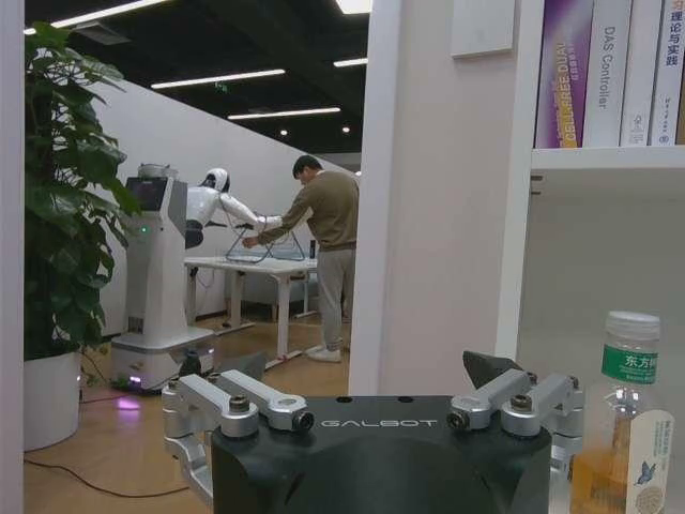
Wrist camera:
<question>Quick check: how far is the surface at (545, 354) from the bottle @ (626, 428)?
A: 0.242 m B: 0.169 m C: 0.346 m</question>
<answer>A</answer>
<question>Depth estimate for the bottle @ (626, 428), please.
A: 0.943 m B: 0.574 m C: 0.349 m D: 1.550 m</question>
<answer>C</answer>
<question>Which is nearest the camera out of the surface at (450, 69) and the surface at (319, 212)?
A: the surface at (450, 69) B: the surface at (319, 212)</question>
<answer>A</answer>
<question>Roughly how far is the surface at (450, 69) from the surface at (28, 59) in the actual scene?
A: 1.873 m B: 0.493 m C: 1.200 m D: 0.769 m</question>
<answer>A</answer>
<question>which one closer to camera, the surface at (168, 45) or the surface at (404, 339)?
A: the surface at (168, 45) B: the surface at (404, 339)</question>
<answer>B</answer>
